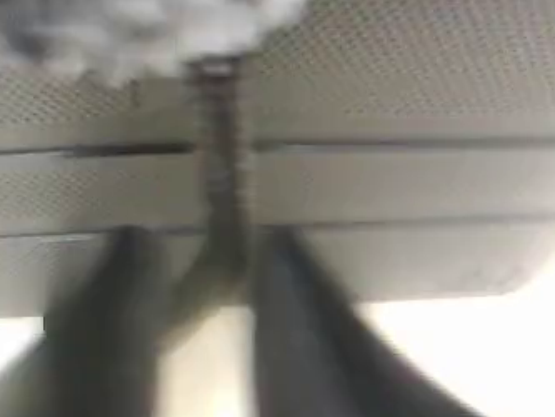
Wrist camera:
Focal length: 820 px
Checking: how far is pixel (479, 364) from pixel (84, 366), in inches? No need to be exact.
My estimate is 7 inches.

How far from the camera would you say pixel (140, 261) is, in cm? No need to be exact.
Approximately 10 centimeters.

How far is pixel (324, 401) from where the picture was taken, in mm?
76 millimeters or so.

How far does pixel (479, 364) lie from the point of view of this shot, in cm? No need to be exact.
Roughly 24 centimeters.

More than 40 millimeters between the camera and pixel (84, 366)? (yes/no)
Yes

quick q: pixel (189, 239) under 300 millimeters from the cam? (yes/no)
Yes

